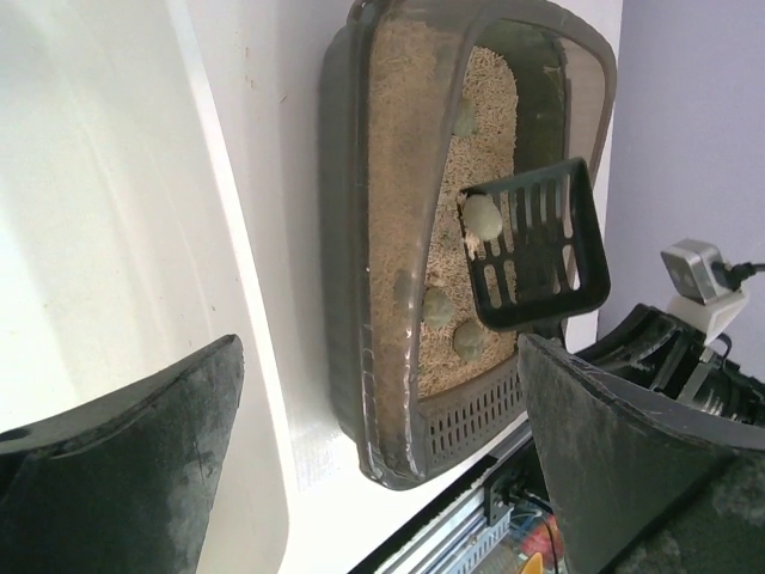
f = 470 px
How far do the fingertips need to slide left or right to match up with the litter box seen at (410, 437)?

1.8cm to the right

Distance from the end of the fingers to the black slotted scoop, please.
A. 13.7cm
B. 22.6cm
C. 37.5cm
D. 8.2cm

B

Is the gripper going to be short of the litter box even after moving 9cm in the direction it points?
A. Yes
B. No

B

